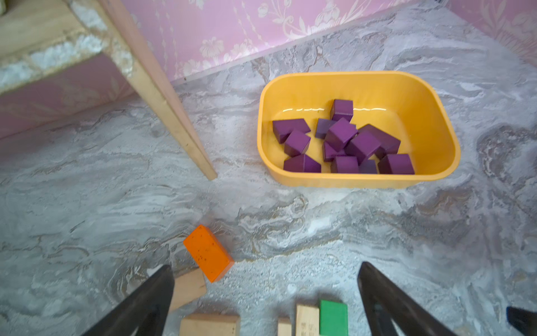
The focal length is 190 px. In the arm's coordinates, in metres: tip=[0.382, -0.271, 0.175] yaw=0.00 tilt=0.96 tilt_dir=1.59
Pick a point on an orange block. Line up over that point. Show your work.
Orange block: pixel (213, 259)
Where the gripper would land: (270, 271)
Offset right in the picture ≈ -0.067 m
Offset up in the picture ≈ 0.012 m
Picture right, in the arm's axes = (cos(yaw), sin(yaw)) = (cos(0.00), sin(0.00)) = (1.000, 0.000)
Picture up, in the arm's axes = (-sin(yaw), cos(yaw)) = (0.000, 1.000)
Move = offset right × picture right + offset up × picture up = -0.067 × (1.000, 0.000) + 0.012 × (0.000, 1.000) = (-0.067, 0.012) m
Target = tip + move = (0.382, -0.271) + (-0.067, 0.012) = (0.315, -0.259) m
Distance to move = √((-0.067)² + 0.012²) = 0.068 m
Already lined up (within 0.02 m)? 0.068 ≥ 0.02, so no
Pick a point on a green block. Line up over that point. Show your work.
Green block: pixel (332, 314)
Where the gripper would land: (270, 271)
Offset right in the picture ≈ 0.067 m
Offset up in the picture ≈ -0.039 m
Picture right, in the arm's axes = (cos(yaw), sin(yaw)) = (cos(0.00), sin(0.00)) = (1.000, 0.000)
Picture up, in the arm's axes = (-sin(yaw), cos(yaw)) = (0.000, 1.000)
Move = offset right × picture right + offset up × picture up = 0.067 × (1.000, 0.000) + (-0.039) × (0.000, 1.000) = (0.067, -0.039) m
Target = tip + move = (0.382, -0.271) + (0.067, -0.039) = (0.449, -0.310) m
Distance to move = √(0.067² + (-0.039)²) = 0.078 m
Already lined up (within 0.02 m)? 0.078 ≥ 0.02, so no
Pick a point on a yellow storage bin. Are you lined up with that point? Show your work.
Yellow storage bin: pixel (398, 103)
Where the gripper would land: (270, 271)
Offset right in the picture ≈ 0.213 m
Offset up in the picture ≈ 0.226 m
Picture right, in the arm's axes = (cos(yaw), sin(yaw)) = (cos(0.00), sin(0.00)) = (1.000, 0.000)
Picture up, in the arm's axes = (-sin(yaw), cos(yaw)) = (0.000, 1.000)
Move = offset right × picture right + offset up × picture up = 0.213 × (1.000, 0.000) + 0.226 × (0.000, 1.000) = (0.213, 0.226) m
Target = tip + move = (0.382, -0.271) + (0.213, 0.226) = (0.595, -0.045) m
Distance to move = √(0.213² + 0.226²) = 0.311 m
Lined up (within 0.02 m)? 0.311 ≥ 0.02, so no
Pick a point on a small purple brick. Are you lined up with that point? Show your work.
Small purple brick: pixel (396, 163)
Where the gripper would land: (270, 271)
Offset right in the picture ≈ 0.174 m
Offset up in the picture ≈ 0.120 m
Picture right, in the arm's axes = (cos(yaw), sin(yaw)) = (cos(0.00), sin(0.00)) = (1.000, 0.000)
Picture up, in the arm's axes = (-sin(yaw), cos(yaw)) = (0.000, 1.000)
Move = offset right × picture right + offset up × picture up = 0.174 × (1.000, 0.000) + 0.120 × (0.000, 1.000) = (0.174, 0.120) m
Target = tip + move = (0.382, -0.271) + (0.174, 0.120) = (0.556, -0.151) m
Distance to move = √(0.174² + 0.120²) = 0.211 m
Lined up (within 0.02 m)? 0.211 ≥ 0.02, so no
